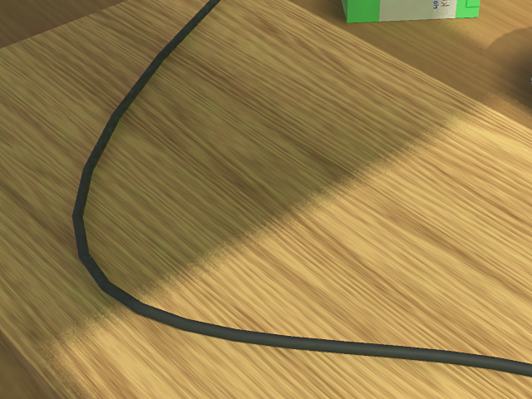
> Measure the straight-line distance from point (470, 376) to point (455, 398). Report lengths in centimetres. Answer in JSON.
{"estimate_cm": 1.2}
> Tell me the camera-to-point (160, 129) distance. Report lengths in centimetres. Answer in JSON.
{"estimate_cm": 46.8}
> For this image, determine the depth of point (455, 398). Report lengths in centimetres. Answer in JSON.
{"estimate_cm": 34.2}
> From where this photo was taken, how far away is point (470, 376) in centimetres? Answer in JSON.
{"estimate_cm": 35.0}
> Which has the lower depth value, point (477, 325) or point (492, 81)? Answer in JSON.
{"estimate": "point (477, 325)"}
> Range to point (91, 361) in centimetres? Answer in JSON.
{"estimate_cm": 35.8}
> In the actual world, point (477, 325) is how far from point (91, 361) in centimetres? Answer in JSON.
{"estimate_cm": 13.6}
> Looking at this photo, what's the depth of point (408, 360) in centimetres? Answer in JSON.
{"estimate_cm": 35.6}
